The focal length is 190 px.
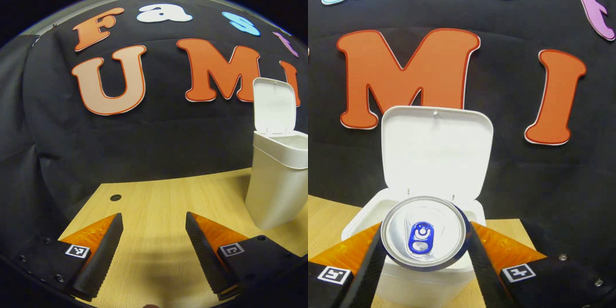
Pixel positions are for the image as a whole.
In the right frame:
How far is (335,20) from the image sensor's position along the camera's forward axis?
10.49 inches

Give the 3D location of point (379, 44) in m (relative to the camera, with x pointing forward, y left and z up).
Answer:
(0.319, 0.174, 0.287)

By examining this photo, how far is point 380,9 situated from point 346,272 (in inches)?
20.83

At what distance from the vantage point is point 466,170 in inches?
12.30

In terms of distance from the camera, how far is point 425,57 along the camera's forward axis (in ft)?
1.14

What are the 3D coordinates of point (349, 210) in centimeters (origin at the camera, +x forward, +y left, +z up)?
(56.5, 40.5, -25.0)

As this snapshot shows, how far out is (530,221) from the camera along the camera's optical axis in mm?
651

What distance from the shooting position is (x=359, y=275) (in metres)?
0.06

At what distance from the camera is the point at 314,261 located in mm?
61

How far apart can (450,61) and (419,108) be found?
0.18 m

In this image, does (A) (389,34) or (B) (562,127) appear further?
(B) (562,127)

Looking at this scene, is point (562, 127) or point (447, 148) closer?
point (447, 148)

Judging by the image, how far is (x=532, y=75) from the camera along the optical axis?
0.39 metres

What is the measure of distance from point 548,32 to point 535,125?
0.29 metres

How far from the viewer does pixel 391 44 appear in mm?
327

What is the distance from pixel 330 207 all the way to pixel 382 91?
54.7cm

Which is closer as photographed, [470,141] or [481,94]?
[470,141]
